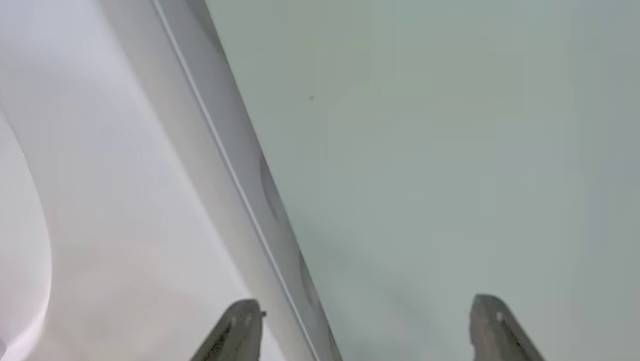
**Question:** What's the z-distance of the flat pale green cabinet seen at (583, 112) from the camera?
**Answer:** around 0.238m

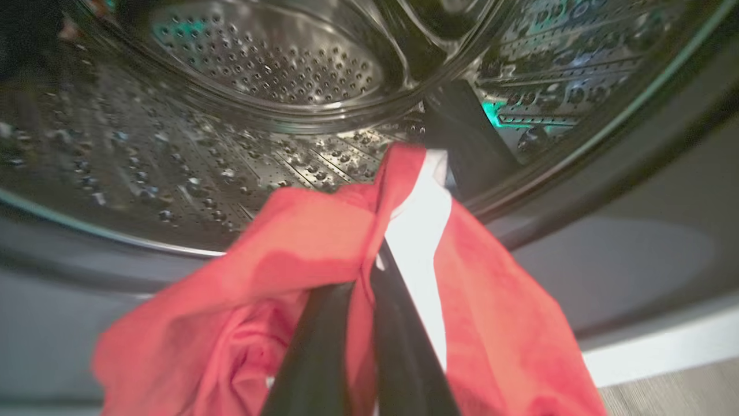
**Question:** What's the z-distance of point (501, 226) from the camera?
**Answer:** around 0.173m

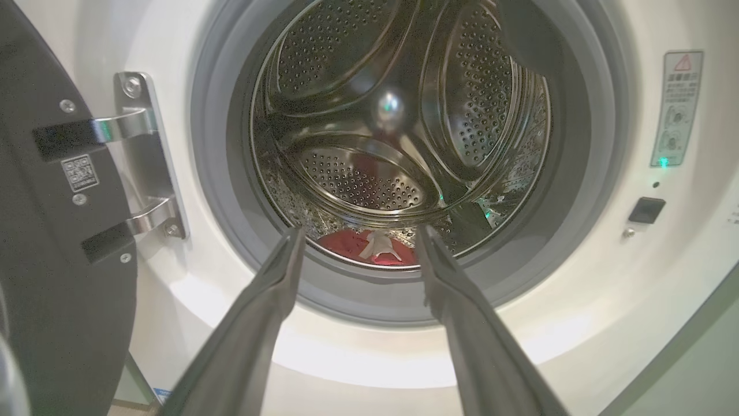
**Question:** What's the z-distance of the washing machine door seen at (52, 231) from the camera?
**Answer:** around 0.160m

